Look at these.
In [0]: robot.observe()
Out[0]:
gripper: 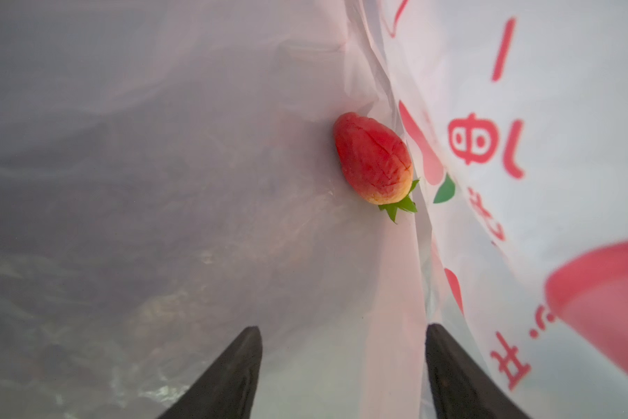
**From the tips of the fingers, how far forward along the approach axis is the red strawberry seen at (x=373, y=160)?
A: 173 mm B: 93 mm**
B

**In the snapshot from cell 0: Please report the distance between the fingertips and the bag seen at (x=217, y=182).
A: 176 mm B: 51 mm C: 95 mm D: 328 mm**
C

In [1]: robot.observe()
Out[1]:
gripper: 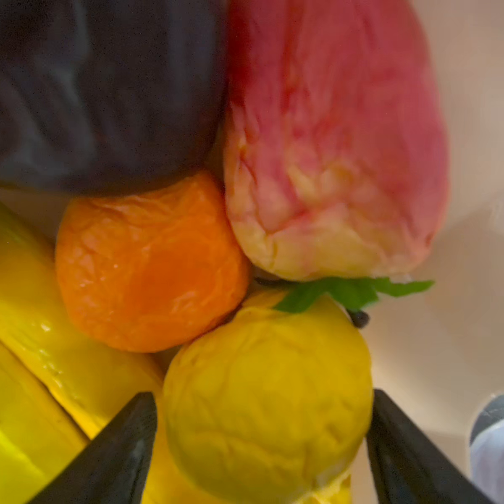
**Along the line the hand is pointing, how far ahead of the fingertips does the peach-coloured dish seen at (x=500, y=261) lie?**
12 mm

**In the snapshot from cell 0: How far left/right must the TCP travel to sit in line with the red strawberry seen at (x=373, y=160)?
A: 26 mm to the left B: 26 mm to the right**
B

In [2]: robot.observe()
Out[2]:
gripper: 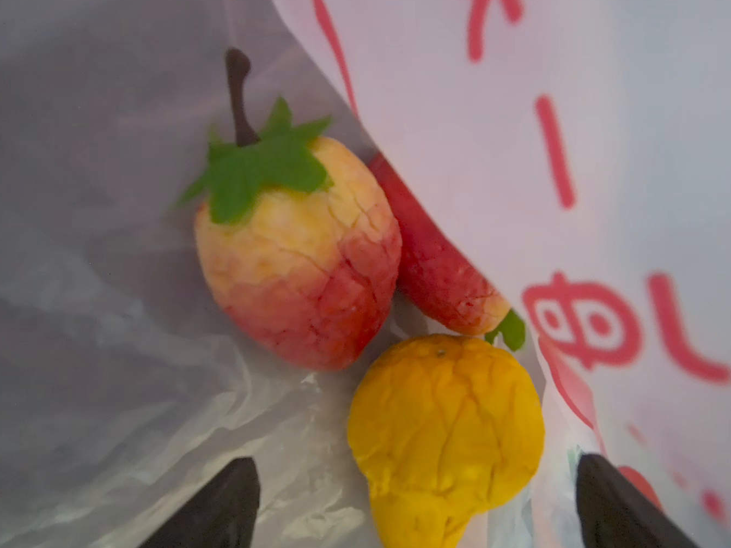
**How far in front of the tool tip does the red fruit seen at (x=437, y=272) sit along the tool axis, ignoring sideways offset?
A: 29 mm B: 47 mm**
B

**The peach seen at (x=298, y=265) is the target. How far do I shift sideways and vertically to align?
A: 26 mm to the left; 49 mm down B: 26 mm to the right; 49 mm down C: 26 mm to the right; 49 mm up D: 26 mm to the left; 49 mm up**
D

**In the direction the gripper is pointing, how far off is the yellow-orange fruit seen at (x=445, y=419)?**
20 mm

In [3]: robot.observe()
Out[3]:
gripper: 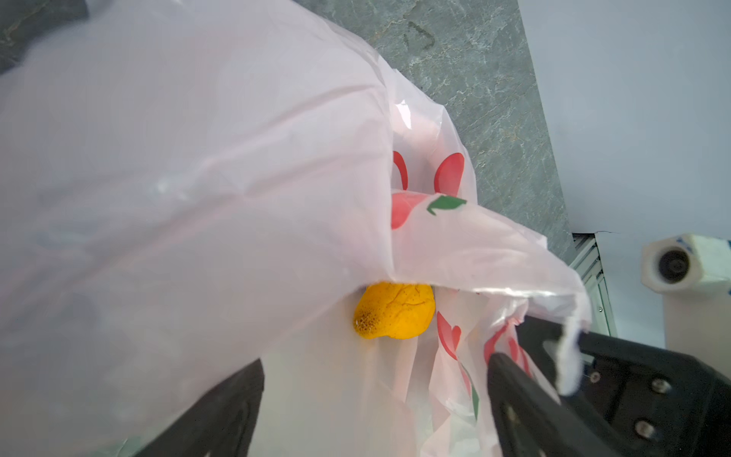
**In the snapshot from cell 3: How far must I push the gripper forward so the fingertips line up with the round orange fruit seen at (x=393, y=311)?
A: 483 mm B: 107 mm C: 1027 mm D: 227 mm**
B

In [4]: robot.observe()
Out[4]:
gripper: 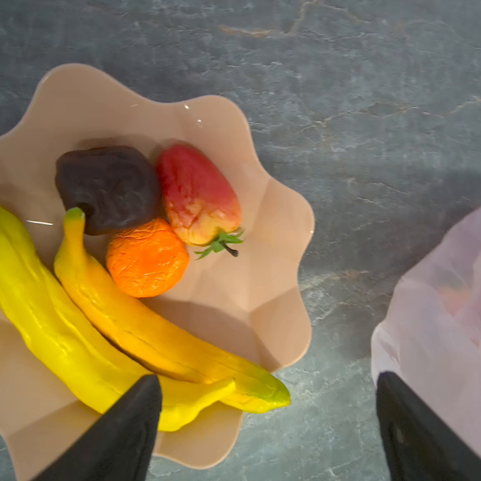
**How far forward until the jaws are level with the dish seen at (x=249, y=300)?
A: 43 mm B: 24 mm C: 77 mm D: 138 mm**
D

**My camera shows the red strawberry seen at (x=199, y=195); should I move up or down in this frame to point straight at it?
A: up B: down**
A

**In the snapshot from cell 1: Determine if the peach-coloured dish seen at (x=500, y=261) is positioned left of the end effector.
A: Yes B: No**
B

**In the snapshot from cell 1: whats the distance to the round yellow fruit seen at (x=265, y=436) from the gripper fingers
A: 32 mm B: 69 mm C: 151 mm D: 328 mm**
A

